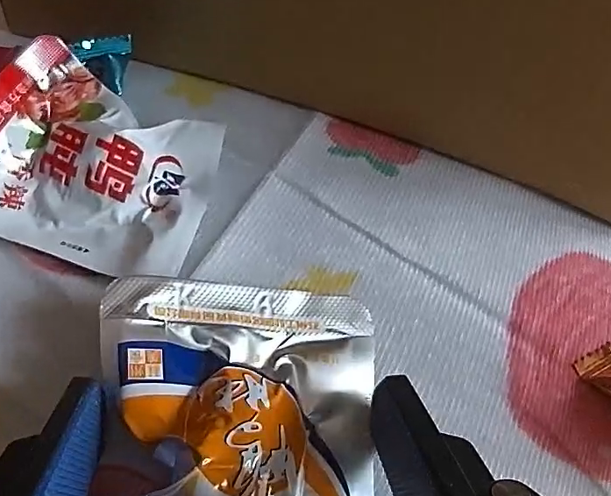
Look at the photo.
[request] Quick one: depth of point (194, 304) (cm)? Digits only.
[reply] 12.4
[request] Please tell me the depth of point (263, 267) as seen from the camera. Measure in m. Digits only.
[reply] 0.149
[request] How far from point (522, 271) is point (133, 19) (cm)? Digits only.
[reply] 17.0
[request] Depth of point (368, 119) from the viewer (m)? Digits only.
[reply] 0.189
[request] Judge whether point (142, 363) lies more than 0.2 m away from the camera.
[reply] No
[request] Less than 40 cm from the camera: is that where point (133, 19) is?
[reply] Yes
